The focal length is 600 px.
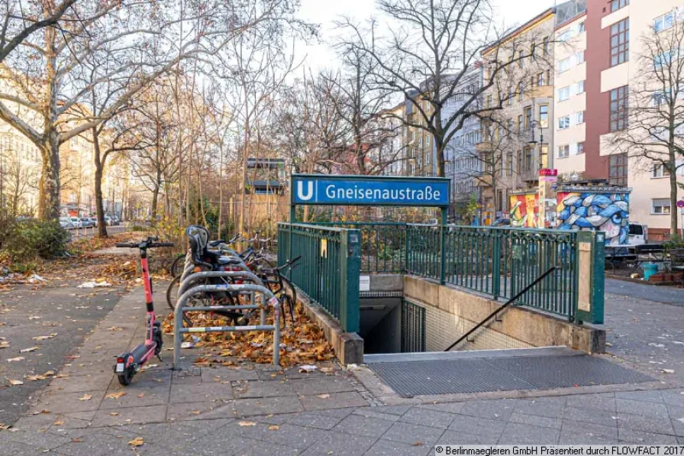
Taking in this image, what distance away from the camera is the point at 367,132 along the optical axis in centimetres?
2412

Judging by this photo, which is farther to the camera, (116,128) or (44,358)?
(116,128)

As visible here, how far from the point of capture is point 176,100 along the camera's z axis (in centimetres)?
1334

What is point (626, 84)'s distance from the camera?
40.9m

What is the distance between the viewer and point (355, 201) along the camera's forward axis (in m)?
9.38

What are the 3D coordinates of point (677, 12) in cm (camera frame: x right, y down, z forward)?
(1848, -1186, 3316)

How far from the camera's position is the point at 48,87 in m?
19.9

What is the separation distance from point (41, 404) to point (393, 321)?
822 cm

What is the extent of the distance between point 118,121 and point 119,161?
47.0ft

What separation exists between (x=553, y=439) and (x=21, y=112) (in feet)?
109

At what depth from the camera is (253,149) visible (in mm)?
15086

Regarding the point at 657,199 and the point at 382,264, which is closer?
the point at 382,264

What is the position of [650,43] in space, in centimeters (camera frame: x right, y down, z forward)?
(1589, -953, 3106)

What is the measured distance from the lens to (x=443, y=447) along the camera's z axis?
12.2ft

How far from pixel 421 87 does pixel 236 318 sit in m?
20.4

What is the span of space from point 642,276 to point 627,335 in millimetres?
10248

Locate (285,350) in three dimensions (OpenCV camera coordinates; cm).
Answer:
(-58, 125, 617)

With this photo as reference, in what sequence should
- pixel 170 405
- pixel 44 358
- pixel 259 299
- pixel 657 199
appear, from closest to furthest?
1. pixel 170 405
2. pixel 44 358
3. pixel 259 299
4. pixel 657 199

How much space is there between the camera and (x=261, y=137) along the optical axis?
14680 millimetres

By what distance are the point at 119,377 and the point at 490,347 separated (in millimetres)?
5123

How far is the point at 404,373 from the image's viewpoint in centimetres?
542

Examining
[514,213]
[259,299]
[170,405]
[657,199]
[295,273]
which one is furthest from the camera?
[657,199]

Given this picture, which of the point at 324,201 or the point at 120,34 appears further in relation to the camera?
the point at 120,34
